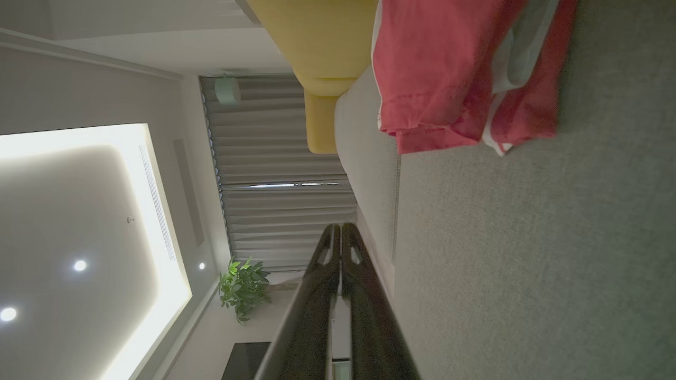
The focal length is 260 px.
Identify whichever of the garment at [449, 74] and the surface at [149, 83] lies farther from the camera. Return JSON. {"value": "surface at [149, 83]"}
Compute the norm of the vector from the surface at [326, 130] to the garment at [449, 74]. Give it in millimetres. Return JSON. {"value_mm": 2712}
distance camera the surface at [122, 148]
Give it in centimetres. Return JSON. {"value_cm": 228.8}
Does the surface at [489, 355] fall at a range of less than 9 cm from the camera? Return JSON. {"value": false}
